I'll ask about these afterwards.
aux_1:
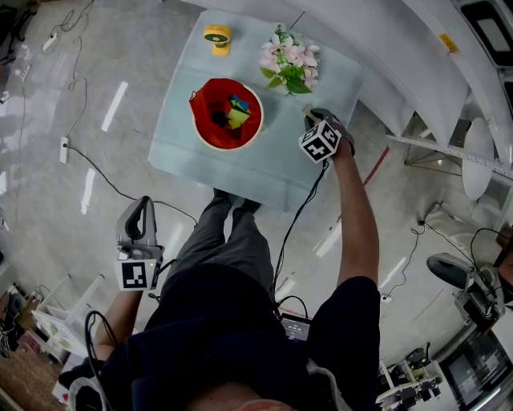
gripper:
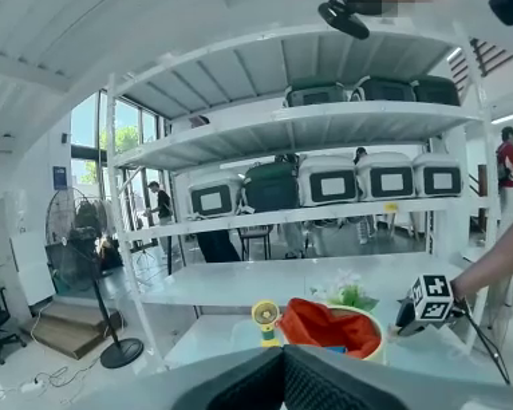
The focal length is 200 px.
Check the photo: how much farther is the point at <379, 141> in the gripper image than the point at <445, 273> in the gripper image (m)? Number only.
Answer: 0.470
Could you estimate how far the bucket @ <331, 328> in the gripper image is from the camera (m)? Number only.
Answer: 0.342
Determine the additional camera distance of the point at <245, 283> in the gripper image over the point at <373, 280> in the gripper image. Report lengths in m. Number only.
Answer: 0.214
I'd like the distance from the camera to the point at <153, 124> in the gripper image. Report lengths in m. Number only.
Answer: 5.619
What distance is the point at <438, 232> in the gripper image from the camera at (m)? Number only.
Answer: 1.112
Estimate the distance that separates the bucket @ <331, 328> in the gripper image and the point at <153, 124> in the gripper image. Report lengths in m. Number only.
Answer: 6.667
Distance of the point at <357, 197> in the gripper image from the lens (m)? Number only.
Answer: 0.956
